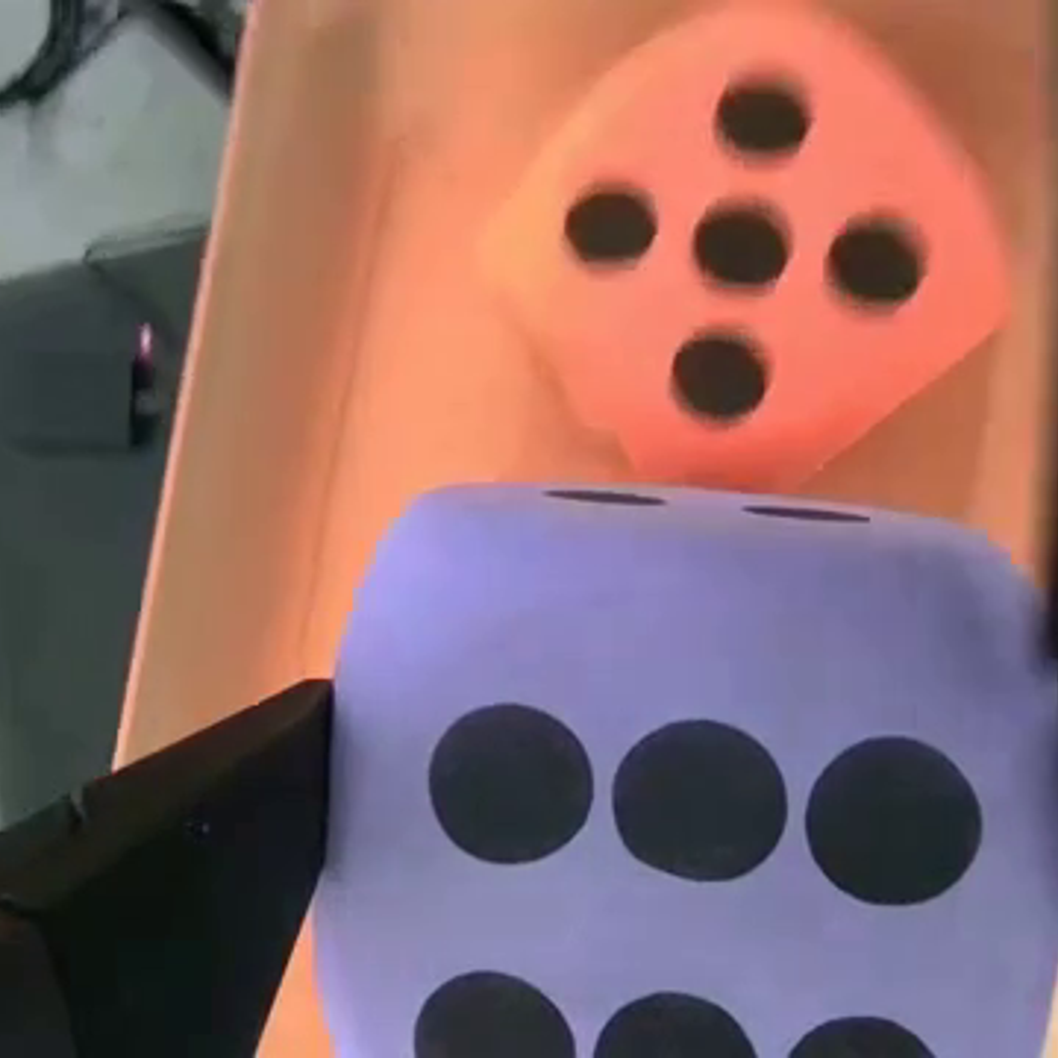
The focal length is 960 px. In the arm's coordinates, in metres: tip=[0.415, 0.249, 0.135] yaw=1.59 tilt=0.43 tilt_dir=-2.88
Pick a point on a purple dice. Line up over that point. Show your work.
Purple dice: pixel (700, 821)
Where the gripper would land: (683, 704)
Error right in the picture ≈ 0.002 m
Error up in the picture ≈ -0.007 m
Picture right, in the arm's axes = (cos(yaw), sin(yaw)) = (cos(1.59), sin(1.59)) = (-0.019, 1.000)
Picture up, in the arm's axes = (-sin(yaw), cos(yaw)) = (-1.000, -0.019)
Move = error right × picture right + error up × picture up = 0.002 × (-0.019, 1.000) + (-0.007) × (-1.000, -0.019) = (0.007, 0.002) m
Goal = tip + move = (0.415, 0.249) + (0.007, 0.002) = (0.422, 0.251) m
Length of the move = √(0.007² + 0.002²) = 0.007 m
Lined up before moving (within 0.02 m)? 0.007 < 0.02, so yes
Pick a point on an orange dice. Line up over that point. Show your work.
Orange dice: pixel (747, 254)
Where the gripper would land: (683, 704)
Error right in the picture ≈ 0.010 m
Error up in the picture ≈ 0.071 m
Picture right, in the arm's axes = (cos(yaw), sin(yaw)) = (cos(1.59), sin(1.59)) = (-0.019, 1.000)
Picture up, in the arm's axes = (-sin(yaw), cos(yaw)) = (-1.000, -0.019)
Move = error right × picture right + error up × picture up = 0.010 × (-0.019, 1.000) + 0.071 × (-1.000, -0.019) = (-0.071, 0.009) m
Goal = tip + move = (0.415, 0.249) + (-0.071, 0.009) = (0.344, 0.258) m
Length of the move = √((-0.071)² + 0.009²) = 0.072 m
Lined up before moving (within 0.02 m)? 0.072 ≥ 0.02, so no
